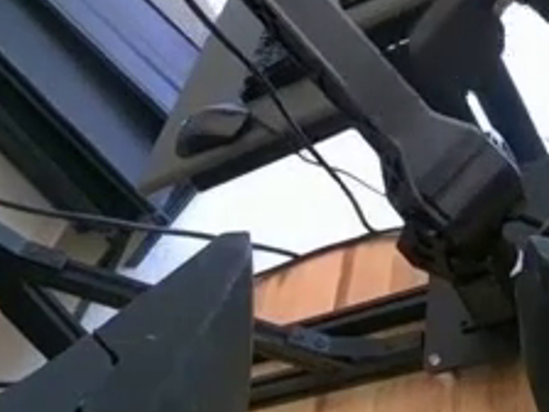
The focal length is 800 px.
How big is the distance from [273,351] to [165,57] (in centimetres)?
292.9

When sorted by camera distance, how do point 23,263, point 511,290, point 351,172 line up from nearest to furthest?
point 511,290 → point 23,263 → point 351,172

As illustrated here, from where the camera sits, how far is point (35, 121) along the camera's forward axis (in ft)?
9.968

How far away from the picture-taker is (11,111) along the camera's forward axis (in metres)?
2.989

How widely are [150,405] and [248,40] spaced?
1.192 meters

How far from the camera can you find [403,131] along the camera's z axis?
0.527m

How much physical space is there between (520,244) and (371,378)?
0.183 metres

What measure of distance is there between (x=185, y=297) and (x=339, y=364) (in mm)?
590

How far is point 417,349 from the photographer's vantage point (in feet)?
2.083

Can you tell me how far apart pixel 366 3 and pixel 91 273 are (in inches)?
20.70

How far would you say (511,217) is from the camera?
1.790ft

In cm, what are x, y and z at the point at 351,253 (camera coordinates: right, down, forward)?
(7.9, 4.7, 80.9)

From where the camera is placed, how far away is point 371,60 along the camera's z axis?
525 mm

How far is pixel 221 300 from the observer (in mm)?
84

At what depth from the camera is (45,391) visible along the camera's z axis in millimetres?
66

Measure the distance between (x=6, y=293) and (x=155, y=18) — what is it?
302.2cm

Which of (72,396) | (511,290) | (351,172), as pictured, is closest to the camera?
(72,396)

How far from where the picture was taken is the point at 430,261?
58.1 centimetres

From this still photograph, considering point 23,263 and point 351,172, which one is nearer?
point 23,263

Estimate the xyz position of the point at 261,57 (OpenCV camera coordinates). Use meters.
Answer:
(-0.018, -0.210, 1.112)

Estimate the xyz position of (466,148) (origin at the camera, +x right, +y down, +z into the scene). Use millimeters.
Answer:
(129, -39, 526)

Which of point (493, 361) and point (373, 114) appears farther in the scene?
point (493, 361)
